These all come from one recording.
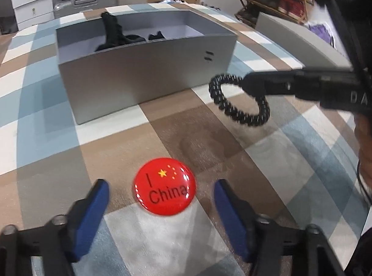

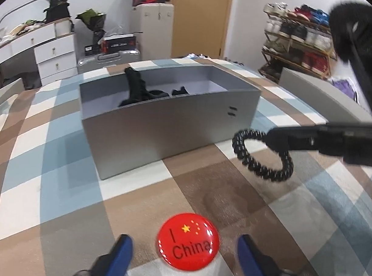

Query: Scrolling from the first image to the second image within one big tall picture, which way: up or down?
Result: up
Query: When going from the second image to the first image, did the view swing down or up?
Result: down
